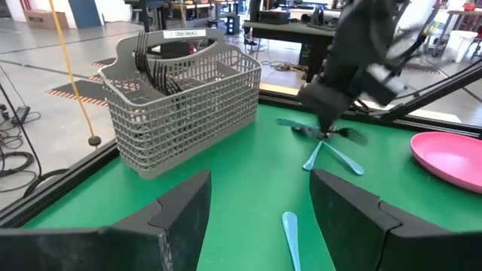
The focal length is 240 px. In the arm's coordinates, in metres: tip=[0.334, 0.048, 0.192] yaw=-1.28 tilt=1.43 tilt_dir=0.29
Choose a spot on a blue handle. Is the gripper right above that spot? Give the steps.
Blue handle: at (291, 233)
Where the gripper would land: below the image
Gap right in the image: about 0.061 m
Gap up in the image: about 0.134 m
Image right, in the arm's axes = (cos(yaw), sin(yaw)) = (cos(-1.28), sin(-1.28)) = (0.287, -0.958)
Image up, in the arm's axes = (-sin(yaw), cos(yaw)) = (0.958, 0.287)
Move = gap right * image right + gap up * image up = 0.061 * (0.287, -0.958) + 0.134 * (0.958, 0.287) = (0.146, -0.020) m
Goal = tip + move = (0.334, 0.048) + (0.146, -0.020) = (0.480, 0.028) m
Length of the move = sqrt(0.146^2 + (-0.020)^2) = 0.147 m
Lined up (within 0.02 m)? 0.147 >= 0.02, so no
